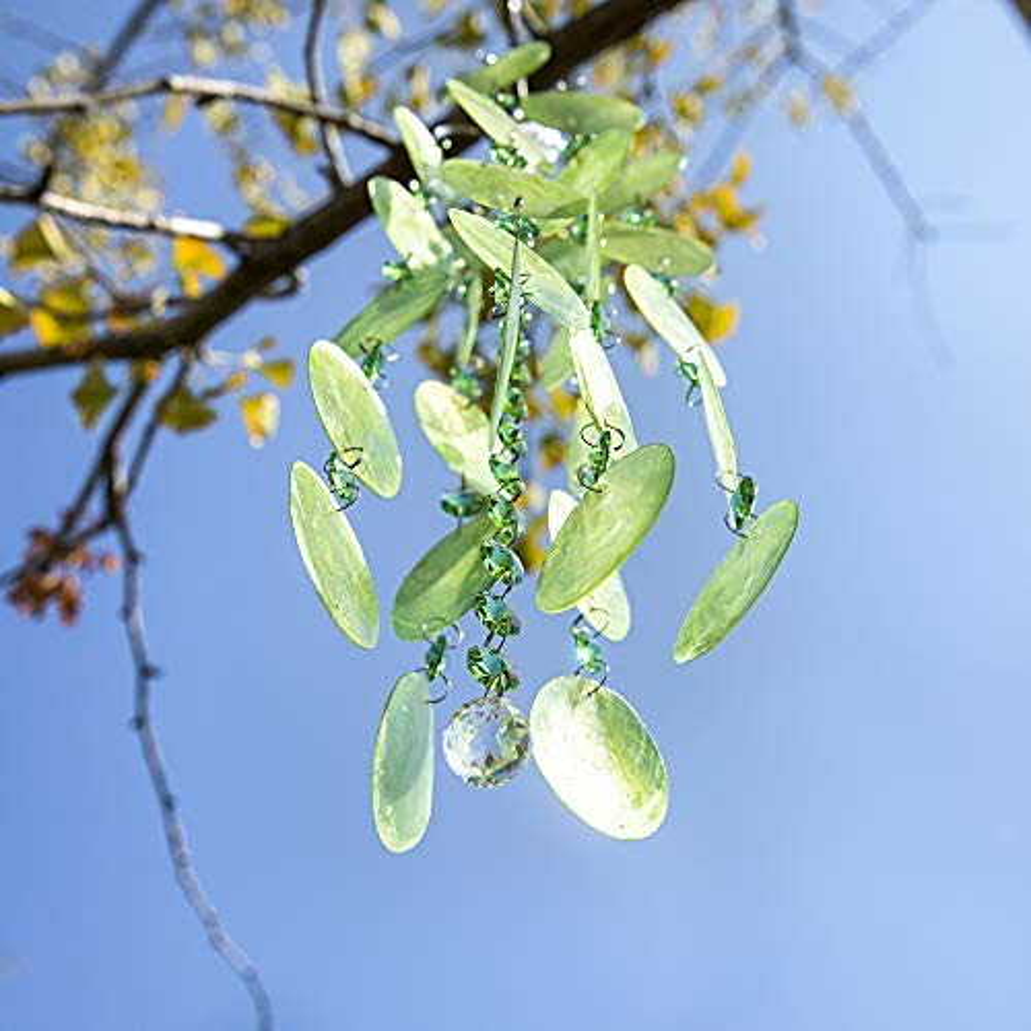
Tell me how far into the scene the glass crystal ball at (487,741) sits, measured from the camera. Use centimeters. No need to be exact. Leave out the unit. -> 52
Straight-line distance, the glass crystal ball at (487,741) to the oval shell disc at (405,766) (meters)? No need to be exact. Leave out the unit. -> 0.04
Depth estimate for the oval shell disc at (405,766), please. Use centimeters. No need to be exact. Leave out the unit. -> 54
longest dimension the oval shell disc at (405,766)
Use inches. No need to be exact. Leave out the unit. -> 2
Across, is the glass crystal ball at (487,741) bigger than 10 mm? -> yes
